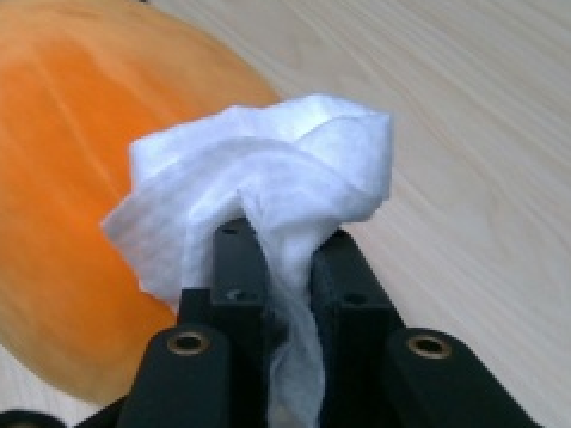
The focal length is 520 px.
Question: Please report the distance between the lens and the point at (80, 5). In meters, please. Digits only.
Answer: 0.125

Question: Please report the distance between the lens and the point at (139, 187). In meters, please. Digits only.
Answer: 0.091

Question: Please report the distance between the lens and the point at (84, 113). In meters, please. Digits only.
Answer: 0.100

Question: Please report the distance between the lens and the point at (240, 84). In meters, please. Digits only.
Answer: 0.135

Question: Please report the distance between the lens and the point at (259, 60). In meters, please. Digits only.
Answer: 0.290

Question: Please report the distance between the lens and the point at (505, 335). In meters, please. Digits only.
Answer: 0.196

